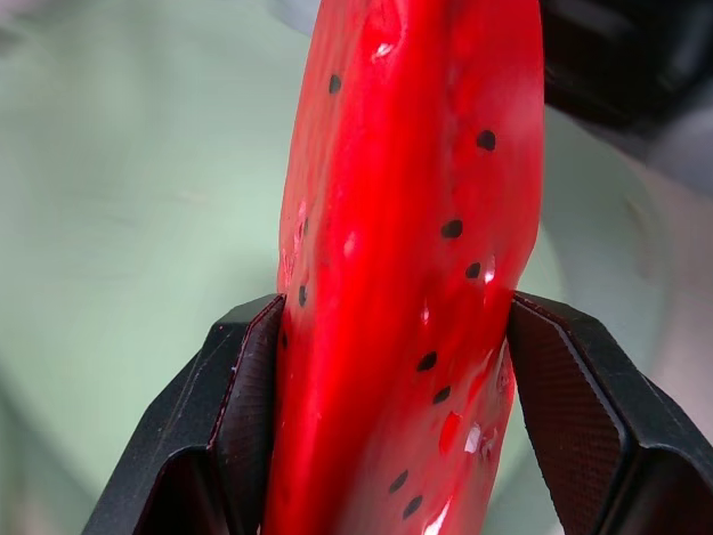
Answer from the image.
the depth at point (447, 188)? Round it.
Roughly 7 cm.
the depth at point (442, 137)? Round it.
Roughly 6 cm.
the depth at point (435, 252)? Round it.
Roughly 7 cm.
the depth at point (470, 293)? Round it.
Roughly 8 cm.
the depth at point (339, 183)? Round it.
Roughly 6 cm.
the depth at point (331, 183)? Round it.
Roughly 7 cm.
